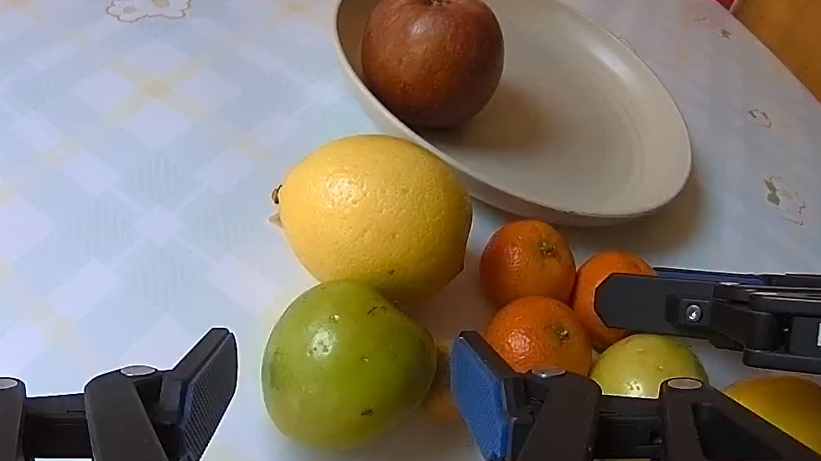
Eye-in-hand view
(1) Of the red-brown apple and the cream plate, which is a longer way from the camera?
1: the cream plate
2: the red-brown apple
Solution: 1
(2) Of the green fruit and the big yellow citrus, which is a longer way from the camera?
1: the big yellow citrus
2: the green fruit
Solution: 1
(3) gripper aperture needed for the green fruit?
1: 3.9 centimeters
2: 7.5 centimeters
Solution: 1
